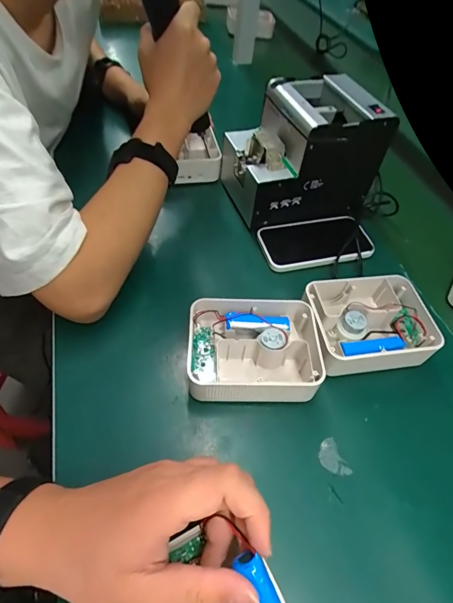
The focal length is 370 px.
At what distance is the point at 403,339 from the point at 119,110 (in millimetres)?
571

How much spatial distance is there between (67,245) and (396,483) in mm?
365

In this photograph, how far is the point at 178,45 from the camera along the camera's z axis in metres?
0.41

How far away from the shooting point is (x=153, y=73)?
1.441 feet

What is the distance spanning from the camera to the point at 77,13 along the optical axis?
48.9 centimetres

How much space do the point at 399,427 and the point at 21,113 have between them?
1.493ft

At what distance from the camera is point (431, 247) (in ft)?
1.79

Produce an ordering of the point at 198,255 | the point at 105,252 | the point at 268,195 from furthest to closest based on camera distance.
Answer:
the point at 198,255 → the point at 268,195 → the point at 105,252

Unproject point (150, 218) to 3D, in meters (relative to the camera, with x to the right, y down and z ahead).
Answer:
(-0.084, -0.092, 0.410)

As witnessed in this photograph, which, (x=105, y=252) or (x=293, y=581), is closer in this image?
(x=293, y=581)

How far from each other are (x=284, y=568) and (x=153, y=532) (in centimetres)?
13.9

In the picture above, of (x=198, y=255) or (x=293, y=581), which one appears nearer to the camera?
(x=293, y=581)

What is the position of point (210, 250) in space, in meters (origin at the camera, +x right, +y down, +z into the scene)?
(-0.023, -0.075, 0.541)

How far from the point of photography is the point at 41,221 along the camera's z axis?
32.5 cm

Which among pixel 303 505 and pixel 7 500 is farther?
pixel 303 505

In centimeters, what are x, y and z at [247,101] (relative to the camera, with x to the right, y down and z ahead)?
(5.9, -56.4, 104.4)

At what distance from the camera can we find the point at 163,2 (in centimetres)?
39.4

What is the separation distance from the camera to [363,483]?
0.33 meters

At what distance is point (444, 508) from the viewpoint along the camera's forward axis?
1.050ft

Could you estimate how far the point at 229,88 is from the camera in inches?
38.61

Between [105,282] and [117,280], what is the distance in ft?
0.05

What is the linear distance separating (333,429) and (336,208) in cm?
31.4

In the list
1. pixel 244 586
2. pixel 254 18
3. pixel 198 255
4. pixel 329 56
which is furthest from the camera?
pixel 329 56
